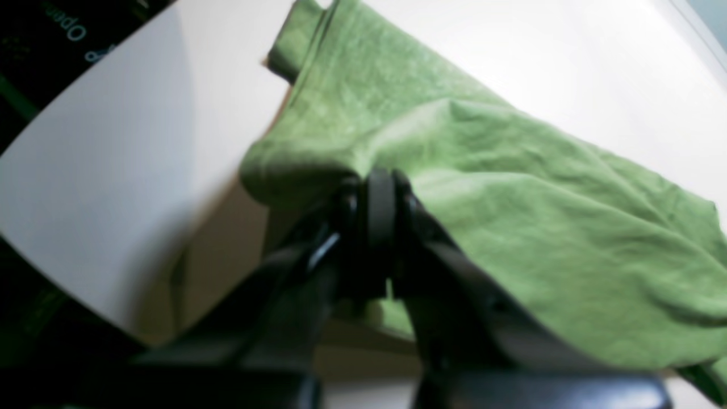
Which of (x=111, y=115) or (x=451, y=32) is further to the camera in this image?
(x=451, y=32)

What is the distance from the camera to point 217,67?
24.7 centimetres

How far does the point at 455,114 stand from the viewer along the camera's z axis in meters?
0.23

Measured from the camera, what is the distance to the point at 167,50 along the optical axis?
0.24 meters

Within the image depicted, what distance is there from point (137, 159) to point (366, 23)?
198 mm

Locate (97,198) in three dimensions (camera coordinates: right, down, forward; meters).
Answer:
(-0.182, -0.006, 0.204)

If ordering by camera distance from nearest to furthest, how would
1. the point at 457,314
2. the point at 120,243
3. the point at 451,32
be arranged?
the point at 457,314 → the point at 120,243 → the point at 451,32

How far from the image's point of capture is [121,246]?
0.657ft

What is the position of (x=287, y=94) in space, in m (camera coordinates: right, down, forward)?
(-0.068, -0.094, 0.255)

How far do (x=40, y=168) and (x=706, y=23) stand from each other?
80.0cm

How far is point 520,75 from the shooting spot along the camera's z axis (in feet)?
1.06

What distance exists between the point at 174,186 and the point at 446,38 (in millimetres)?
283

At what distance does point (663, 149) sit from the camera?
1.138ft

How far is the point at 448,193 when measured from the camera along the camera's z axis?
0.717 ft

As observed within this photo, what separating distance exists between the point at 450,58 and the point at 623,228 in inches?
8.54

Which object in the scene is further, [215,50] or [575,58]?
[575,58]

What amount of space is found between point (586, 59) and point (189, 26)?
0.41 meters

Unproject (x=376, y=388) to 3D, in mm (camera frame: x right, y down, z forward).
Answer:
(5, 128, 217)

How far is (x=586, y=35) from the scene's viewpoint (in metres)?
0.37

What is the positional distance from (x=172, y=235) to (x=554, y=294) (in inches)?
10.89

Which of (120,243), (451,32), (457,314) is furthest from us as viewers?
(451,32)

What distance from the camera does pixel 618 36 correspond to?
383 millimetres
